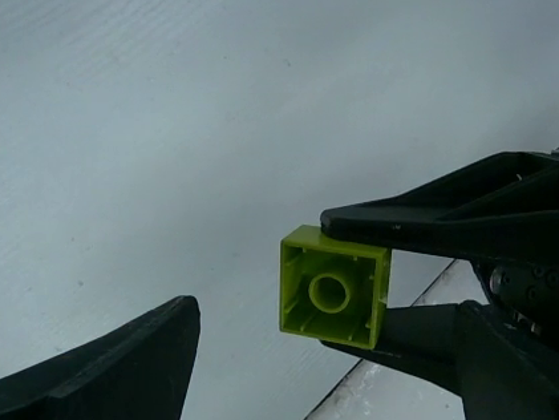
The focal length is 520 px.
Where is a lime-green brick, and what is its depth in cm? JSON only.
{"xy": [333, 298], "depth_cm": 16.4}
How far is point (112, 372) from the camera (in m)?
0.095
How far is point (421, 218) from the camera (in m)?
0.156
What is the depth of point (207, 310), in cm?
33.5
